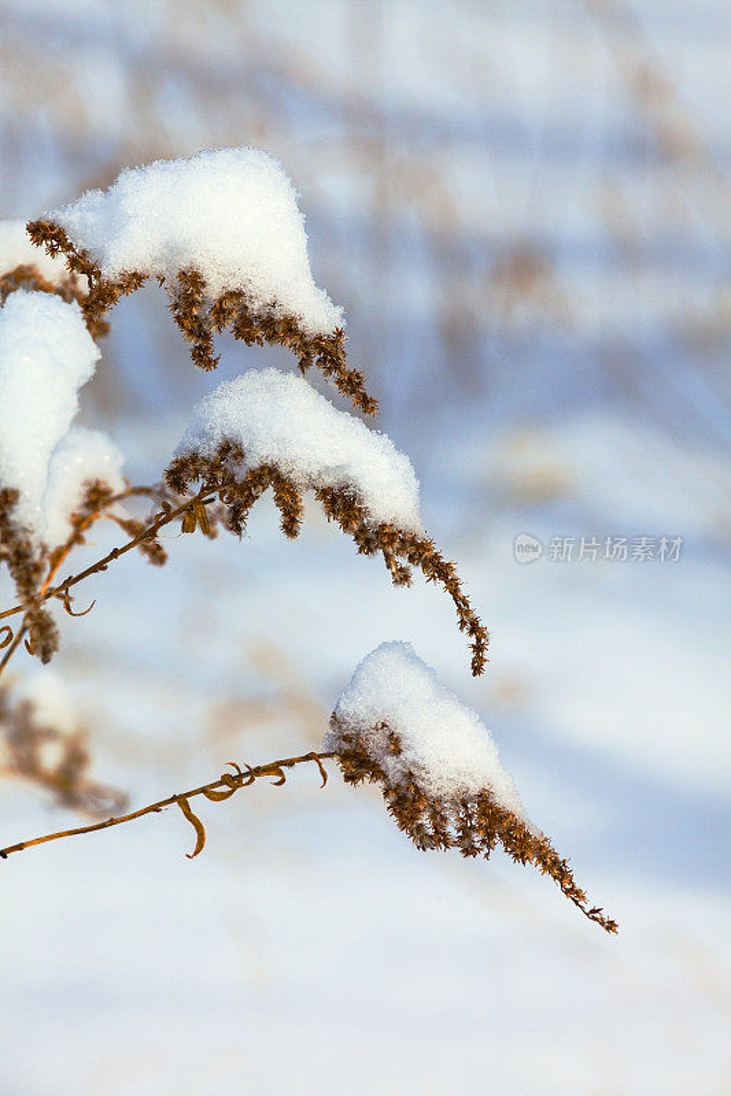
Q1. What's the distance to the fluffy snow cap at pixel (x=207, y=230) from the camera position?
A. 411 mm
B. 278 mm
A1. A

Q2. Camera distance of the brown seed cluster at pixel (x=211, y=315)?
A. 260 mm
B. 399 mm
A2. B

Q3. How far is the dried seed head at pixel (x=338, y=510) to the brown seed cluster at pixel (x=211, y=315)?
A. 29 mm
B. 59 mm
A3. B

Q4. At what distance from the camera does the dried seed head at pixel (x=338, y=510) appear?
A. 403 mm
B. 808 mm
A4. A

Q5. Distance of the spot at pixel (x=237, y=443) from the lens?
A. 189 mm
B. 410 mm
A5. B

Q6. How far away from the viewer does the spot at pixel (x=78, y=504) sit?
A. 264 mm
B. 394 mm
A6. B

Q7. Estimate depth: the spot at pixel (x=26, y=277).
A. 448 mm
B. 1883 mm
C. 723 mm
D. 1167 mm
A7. A

